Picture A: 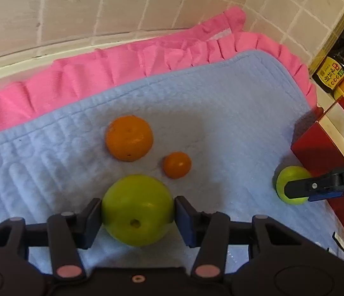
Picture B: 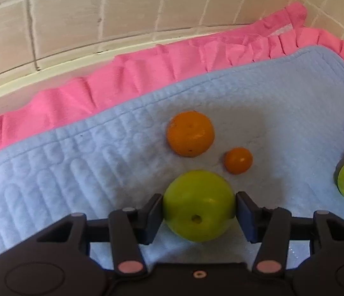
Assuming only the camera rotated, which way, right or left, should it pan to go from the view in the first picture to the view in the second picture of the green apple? left
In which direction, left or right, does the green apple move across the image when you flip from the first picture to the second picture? right
